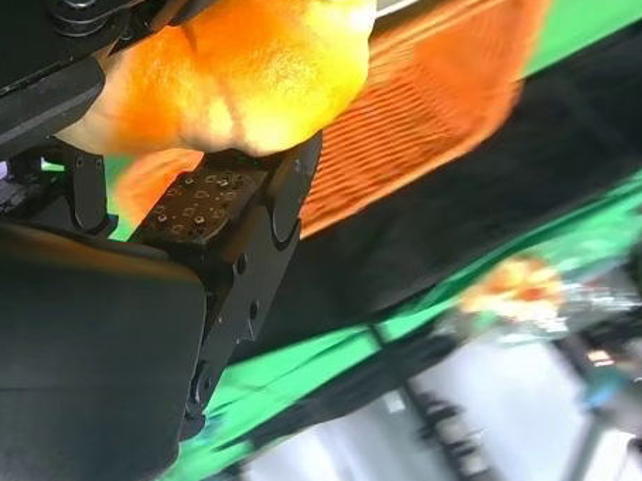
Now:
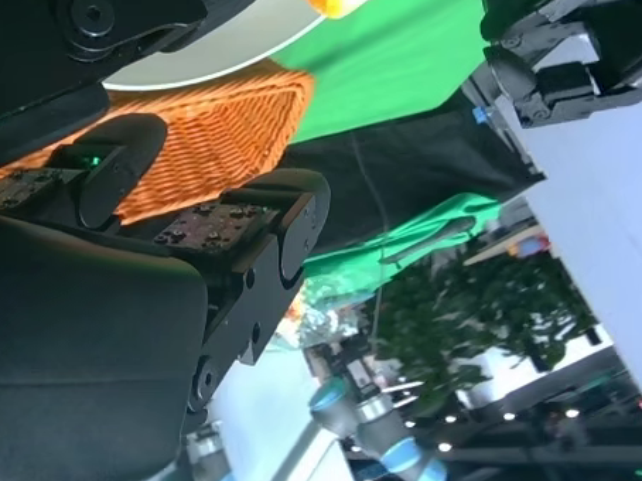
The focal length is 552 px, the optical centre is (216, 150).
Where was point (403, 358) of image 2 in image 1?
out of view
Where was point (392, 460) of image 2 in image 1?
out of view
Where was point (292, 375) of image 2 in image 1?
[541, 371]
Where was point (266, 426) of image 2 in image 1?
[528, 434]
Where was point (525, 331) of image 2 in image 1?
out of view
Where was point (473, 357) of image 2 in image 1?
out of view
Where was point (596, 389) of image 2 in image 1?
out of view
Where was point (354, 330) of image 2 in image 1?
[626, 299]
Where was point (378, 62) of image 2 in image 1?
out of view
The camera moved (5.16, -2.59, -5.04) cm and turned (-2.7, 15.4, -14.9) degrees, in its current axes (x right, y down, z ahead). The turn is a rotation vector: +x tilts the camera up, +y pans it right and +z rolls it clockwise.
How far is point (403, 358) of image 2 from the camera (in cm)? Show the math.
Same point in image 1: out of view, so can't triangulate
Depth ~ 322.0 cm
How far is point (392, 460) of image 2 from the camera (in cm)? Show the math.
Same point in image 1: out of view, so can't triangulate
Depth ~ 99.6 cm
